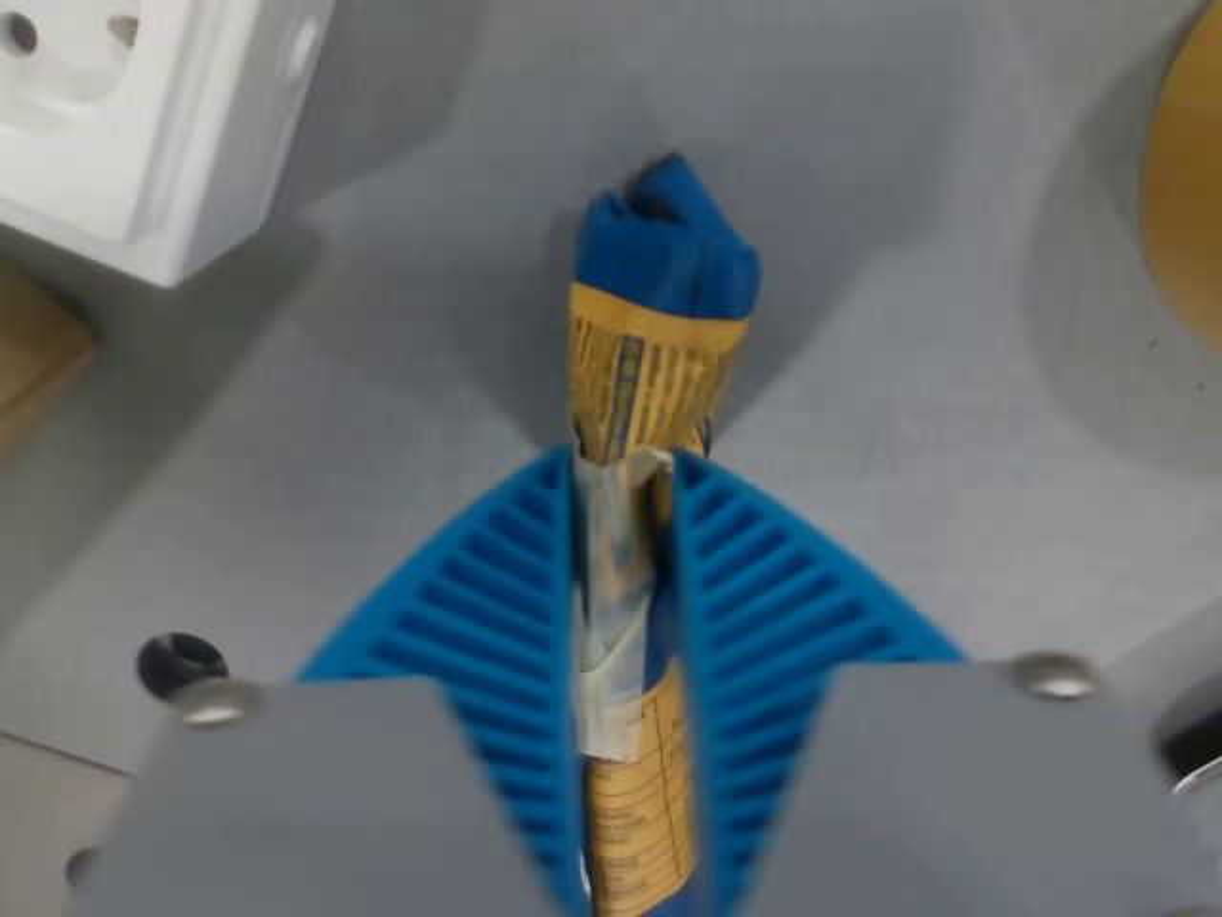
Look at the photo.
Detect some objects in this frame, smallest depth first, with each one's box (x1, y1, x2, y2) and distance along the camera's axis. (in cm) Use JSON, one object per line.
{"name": "white power socket", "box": [0, 0, 334, 287], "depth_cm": 14.3}
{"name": "brown cardboard box", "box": [0, 266, 94, 455], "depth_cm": 18.6}

